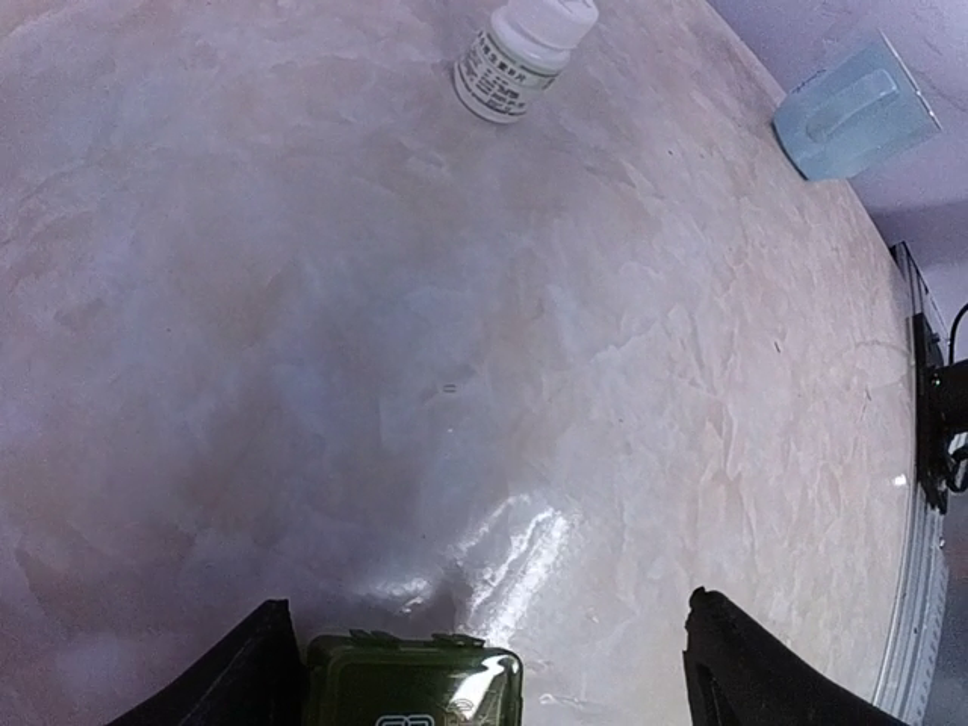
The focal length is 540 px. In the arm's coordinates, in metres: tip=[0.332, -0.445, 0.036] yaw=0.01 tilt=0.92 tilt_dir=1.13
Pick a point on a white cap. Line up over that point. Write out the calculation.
White cap: at (555, 23)
Going straight down, the gripper lands at: (436, 615)
Gap right in the picture ≈ 0.013 m
Gap up in the picture ≈ 0.155 m
Picture right, in the arm's axes = (cos(yaw), sin(yaw)) = (cos(0.01), sin(0.01)) = (1.000, 0.010)
Picture up, in the arm's axes = (-sin(yaw), cos(yaw)) = (-0.010, 1.000)
Move = gap right · picture right + gap up · picture up = 0.013 · (1.000, 0.010) + 0.155 · (-0.010, 1.000) = (0.011, 0.155) m
New position = tip + move = (0.332, -0.445) + (0.011, 0.155) = (0.343, -0.290) m
Distance to move = √(0.011² + 0.155²) = 0.155 m
Lined up to begin with (within 0.02 m)? 0.155 ≥ 0.02, so no
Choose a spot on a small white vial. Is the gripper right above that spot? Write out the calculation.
Small white vial: at (516, 59)
Going straight down, the gripper lands at: (436, 615)
Gap right in the picture ≈ 0.010 m
Gap up in the picture ≈ 0.152 m
Picture right, in the arm's axes = (cos(yaw), sin(yaw)) = (cos(0.01), sin(0.01)) = (1.000, 0.010)
Picture up, in the arm's axes = (-sin(yaw), cos(yaw)) = (-0.010, 1.000)
Move = gap right · picture right + gap up · picture up = 0.010 · (1.000, 0.010) + 0.152 · (-0.010, 1.000) = (0.008, 0.152) m
New position = tip + move = (0.332, -0.445) + (0.008, 0.152) = (0.340, -0.293) m
Distance to move = √(0.008² + 0.152²) = 0.152 m
Lined up (within 0.02 m)? 0.152 ≥ 0.02, so no
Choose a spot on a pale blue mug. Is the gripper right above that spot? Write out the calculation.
Pale blue mug: at (855, 114)
Going straight down, the gripper lands at: (436, 615)
Gap right in the picture ≈ 0.243 m
Gap up in the picture ≈ 0.245 m
Picture right, in the arm's axes = (cos(yaw), sin(yaw)) = (cos(0.01), sin(0.01)) = (1.000, 0.010)
Picture up, in the arm's axes = (-sin(yaw), cos(yaw)) = (-0.010, 1.000)
Move = gap right · picture right + gap up · picture up = 0.243 · (1.000, 0.010) + 0.245 · (-0.010, 1.000) = (0.241, 0.247) m
New position = tip + move = (0.332, -0.445) + (0.241, 0.247) = (0.573, -0.198) m
Distance to move = √(0.241² + 0.247²) = 0.345 m
Lined up (within 0.02 m)? 0.345 ≥ 0.02, so no
